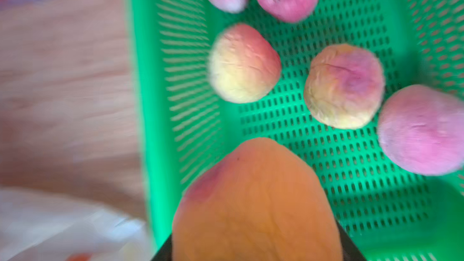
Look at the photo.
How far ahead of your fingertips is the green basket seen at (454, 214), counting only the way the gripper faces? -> around 64 mm
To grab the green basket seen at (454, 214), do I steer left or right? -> right
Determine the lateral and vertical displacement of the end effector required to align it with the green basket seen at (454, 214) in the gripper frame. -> right: 169 mm; down: 75 mm
